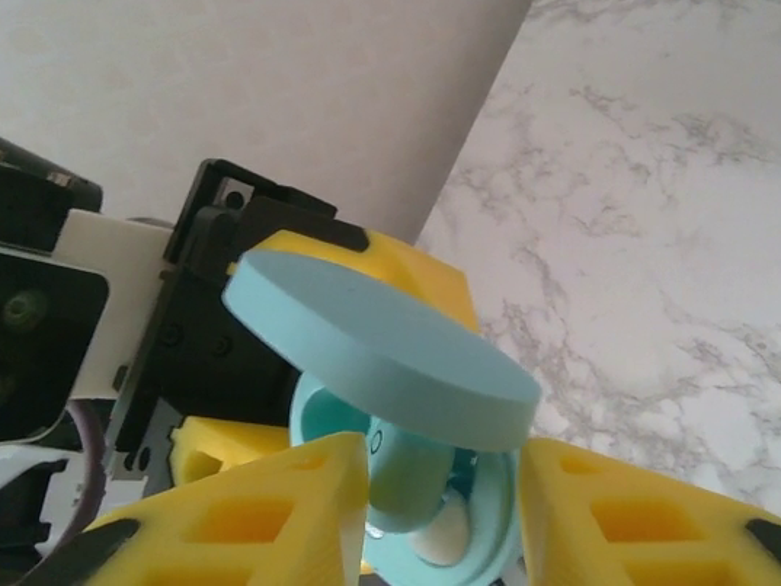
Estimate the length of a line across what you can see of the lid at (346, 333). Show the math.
Physical size ~ 5.1 cm
Edges: (232, 276), (529, 425)
Size in the image = sqrt((529 - 232)**2 + (425 - 276)**2) = 332 px
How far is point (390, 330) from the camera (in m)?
0.08
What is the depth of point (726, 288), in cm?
40.3
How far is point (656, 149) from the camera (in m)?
0.49
